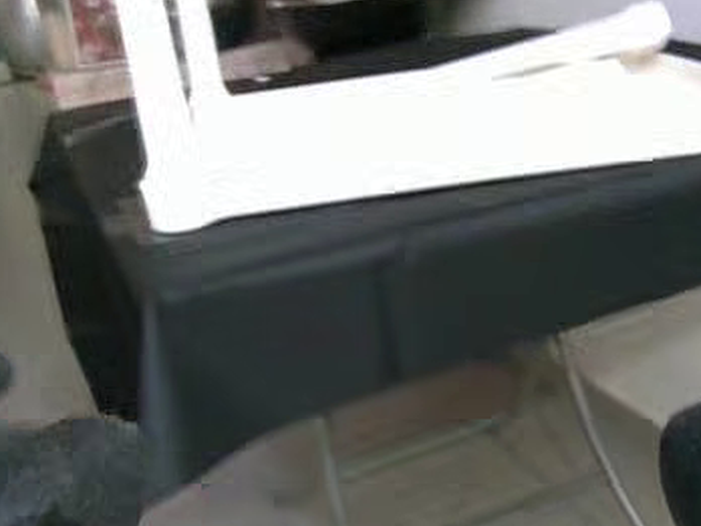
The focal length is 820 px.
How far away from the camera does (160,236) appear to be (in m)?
0.57

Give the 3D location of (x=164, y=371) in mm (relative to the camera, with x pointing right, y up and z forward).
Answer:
(-116, -68, 503)

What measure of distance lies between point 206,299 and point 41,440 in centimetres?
42.4

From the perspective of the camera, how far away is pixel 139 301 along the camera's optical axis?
49.7 centimetres

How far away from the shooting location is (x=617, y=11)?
3.511ft

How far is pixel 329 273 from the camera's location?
53.3 cm

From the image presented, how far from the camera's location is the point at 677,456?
0.09 metres

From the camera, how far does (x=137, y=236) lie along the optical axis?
575 millimetres

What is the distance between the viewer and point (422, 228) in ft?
1.83

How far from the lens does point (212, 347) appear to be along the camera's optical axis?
51.1cm

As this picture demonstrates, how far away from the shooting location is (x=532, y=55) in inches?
31.11

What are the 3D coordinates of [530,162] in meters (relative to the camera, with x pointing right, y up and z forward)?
(0.136, 0.076, 0.627)

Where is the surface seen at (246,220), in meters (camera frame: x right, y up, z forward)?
(-0.074, 0.030, 0.582)
